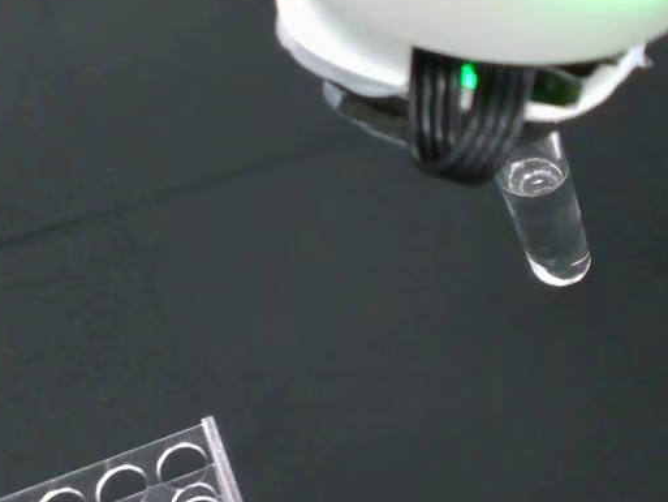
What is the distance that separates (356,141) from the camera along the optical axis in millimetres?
569

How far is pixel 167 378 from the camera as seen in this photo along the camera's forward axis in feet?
1.428

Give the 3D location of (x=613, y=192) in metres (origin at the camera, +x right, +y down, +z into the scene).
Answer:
(0.187, -0.039, 0.533)

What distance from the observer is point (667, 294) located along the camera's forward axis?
47.4 cm

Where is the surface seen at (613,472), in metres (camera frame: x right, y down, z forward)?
(0.139, 0.110, 0.397)

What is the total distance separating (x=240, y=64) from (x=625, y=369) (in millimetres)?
372

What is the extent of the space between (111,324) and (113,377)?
3.7 centimetres

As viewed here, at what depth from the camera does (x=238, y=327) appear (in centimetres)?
45.8

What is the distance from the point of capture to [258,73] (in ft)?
2.049

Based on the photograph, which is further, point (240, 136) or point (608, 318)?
point (240, 136)

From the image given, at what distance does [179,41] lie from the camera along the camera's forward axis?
656mm

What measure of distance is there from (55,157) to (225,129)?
0.392 ft

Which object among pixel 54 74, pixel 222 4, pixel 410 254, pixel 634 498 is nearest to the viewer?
pixel 634 498

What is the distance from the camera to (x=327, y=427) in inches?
16.31

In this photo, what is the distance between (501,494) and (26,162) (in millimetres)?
382

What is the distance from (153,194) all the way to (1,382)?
15.8 centimetres

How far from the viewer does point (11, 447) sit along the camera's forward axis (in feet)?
1.339

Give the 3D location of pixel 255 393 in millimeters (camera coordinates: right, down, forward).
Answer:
(-42, 76, 429)

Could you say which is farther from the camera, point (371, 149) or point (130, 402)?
point (371, 149)

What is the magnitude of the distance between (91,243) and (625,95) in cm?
40.3

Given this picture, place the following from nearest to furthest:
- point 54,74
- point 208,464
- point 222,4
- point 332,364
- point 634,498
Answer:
point 208,464, point 634,498, point 332,364, point 54,74, point 222,4

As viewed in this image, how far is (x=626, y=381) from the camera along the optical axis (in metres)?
0.433

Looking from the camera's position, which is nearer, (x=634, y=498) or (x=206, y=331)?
(x=634, y=498)
